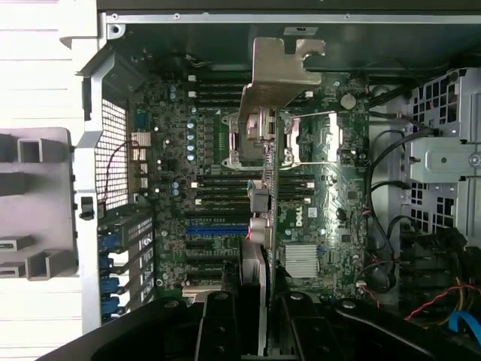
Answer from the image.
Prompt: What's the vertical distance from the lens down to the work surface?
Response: 39.3 centimetres

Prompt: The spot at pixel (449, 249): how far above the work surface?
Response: 7.2 centimetres

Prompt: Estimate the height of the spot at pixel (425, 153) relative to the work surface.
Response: 6.9 centimetres

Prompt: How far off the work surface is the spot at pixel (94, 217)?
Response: 15.9 centimetres

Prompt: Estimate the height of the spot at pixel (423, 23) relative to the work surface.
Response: 14.0 centimetres

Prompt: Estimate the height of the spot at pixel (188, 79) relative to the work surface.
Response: 2.4 centimetres

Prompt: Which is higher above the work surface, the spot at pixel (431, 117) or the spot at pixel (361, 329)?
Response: the spot at pixel (361, 329)

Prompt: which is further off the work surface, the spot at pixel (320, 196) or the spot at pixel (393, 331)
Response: the spot at pixel (393, 331)

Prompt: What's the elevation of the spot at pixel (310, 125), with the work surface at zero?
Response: 0.0 centimetres

